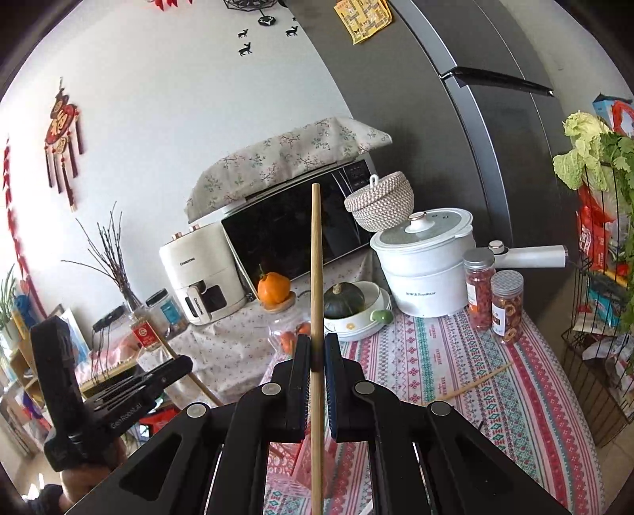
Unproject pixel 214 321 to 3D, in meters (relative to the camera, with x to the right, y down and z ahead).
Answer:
(-0.336, 0.140, 0.735)

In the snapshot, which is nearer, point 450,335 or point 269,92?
point 450,335

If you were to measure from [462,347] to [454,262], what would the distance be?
157mm

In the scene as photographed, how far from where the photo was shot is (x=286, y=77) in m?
0.784

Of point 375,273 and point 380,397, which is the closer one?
point 380,397

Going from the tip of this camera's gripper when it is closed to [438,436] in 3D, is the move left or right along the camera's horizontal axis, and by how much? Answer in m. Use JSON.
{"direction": "right", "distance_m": 0.035}

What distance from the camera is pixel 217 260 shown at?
0.712 meters

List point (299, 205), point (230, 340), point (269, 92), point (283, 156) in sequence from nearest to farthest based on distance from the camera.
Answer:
point (283, 156), point (299, 205), point (230, 340), point (269, 92)

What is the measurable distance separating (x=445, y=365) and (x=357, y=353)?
190 mm

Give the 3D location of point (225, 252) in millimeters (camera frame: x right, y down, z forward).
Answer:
(-298, -84, 742)

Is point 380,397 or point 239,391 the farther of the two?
point 239,391

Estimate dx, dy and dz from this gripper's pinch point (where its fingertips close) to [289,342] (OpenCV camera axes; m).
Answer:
(-0.073, 0.119, 0.455)

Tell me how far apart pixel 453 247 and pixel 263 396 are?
423 millimetres

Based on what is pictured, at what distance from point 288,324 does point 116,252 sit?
0.844 m

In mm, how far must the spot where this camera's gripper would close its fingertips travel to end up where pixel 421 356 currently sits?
354

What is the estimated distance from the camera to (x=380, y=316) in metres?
0.470

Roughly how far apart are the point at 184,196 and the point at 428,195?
2.991ft

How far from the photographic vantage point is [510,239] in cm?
47.2

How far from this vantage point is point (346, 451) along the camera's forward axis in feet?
0.968

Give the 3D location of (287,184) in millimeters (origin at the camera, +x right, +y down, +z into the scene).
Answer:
(-85, -258, 627)

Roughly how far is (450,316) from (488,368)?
0.551 ft

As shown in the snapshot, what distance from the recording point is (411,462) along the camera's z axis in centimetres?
4.8

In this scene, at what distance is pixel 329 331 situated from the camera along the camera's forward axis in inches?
21.30

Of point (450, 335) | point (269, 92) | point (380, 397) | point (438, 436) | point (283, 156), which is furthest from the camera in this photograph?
point (269, 92)

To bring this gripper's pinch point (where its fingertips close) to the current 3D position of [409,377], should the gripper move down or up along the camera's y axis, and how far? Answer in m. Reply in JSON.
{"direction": "down", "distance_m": 0.134}

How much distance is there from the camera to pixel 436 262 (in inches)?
16.10

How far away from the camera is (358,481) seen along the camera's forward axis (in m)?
0.240
